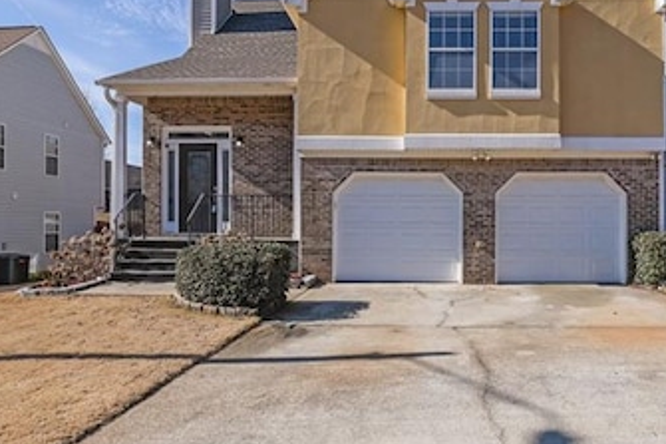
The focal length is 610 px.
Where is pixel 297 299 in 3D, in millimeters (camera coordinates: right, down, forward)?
(-603, 1402, 11255)

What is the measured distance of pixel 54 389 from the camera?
6156 millimetres

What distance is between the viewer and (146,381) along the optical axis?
251 inches

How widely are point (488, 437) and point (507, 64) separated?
961cm

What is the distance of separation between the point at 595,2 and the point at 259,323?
9784 millimetres

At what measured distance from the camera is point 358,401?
5648 millimetres

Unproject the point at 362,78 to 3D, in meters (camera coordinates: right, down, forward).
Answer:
(0.70, -3.14, 13.16)

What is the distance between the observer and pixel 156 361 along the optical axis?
7095mm

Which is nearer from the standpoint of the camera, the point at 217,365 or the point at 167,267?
the point at 217,365

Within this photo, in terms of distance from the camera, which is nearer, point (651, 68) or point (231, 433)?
point (231, 433)

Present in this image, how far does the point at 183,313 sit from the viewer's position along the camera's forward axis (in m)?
9.65

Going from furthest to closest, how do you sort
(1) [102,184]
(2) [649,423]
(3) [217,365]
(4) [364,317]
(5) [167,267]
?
(1) [102,184] > (5) [167,267] > (4) [364,317] > (3) [217,365] > (2) [649,423]

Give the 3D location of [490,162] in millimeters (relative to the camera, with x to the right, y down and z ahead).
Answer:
(3417, -1297, 12719)

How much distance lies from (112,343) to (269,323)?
222 cm

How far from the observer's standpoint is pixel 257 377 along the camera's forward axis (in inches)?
260

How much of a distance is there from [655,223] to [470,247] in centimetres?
403

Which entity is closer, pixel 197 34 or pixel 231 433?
pixel 231 433

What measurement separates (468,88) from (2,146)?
16.4 metres

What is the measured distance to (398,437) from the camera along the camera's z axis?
4.76m

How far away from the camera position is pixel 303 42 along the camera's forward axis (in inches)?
529

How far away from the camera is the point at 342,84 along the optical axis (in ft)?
43.3

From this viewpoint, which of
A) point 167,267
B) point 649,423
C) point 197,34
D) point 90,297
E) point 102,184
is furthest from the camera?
point 102,184

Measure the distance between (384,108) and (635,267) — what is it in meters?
6.30
